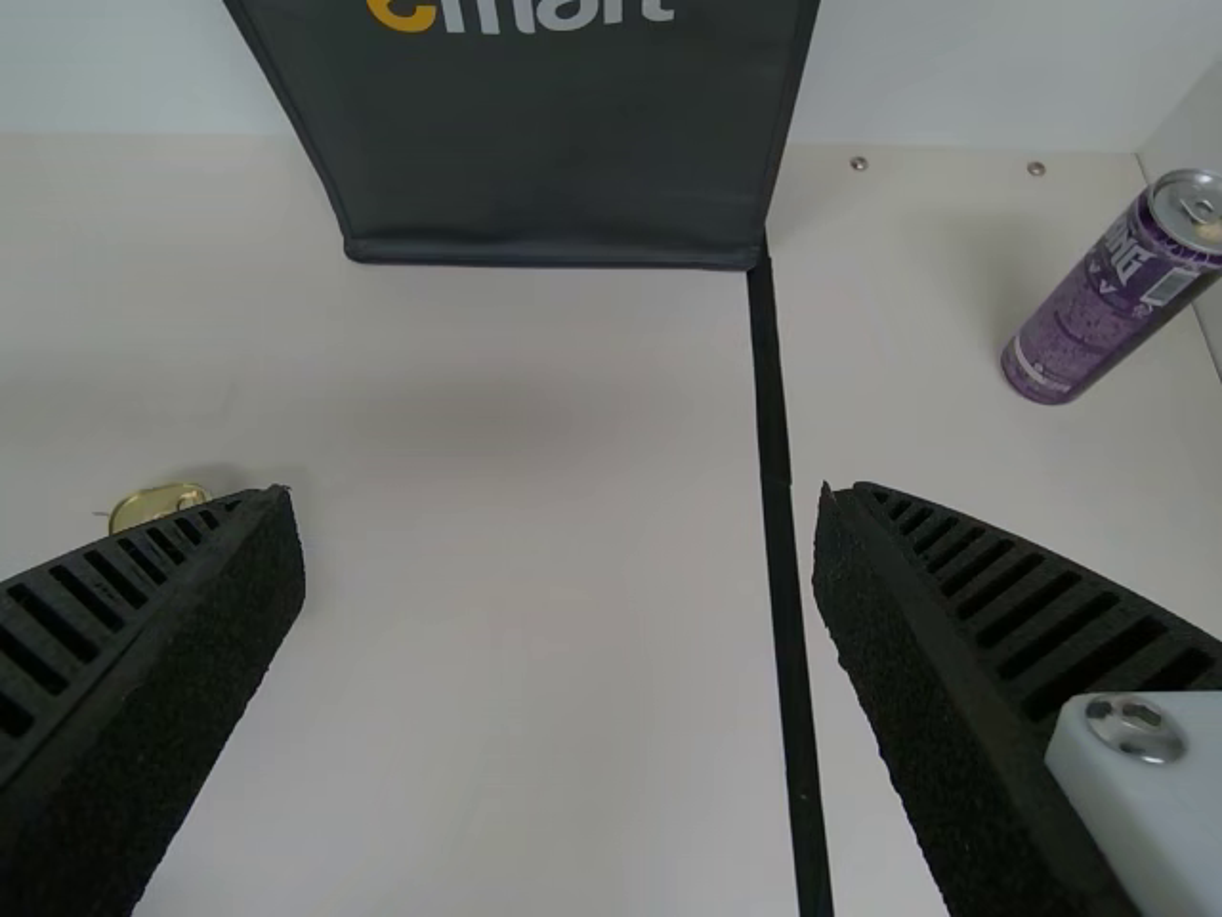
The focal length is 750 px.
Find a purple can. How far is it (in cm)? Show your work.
Position in the image: (1108, 297)
Opposite edges: (1088, 252), (1162, 327)
Size in the image = sqrt((1162 - 1088)^2 + (327 - 252)^2) = 105 px
Actual size: about 5.7 cm
Distance = focal length * actual size / size in the image = 750 * 5.7 / 105 = 40.7 cm
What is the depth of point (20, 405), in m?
0.490
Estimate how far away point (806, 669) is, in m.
0.424
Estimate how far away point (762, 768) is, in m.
0.402
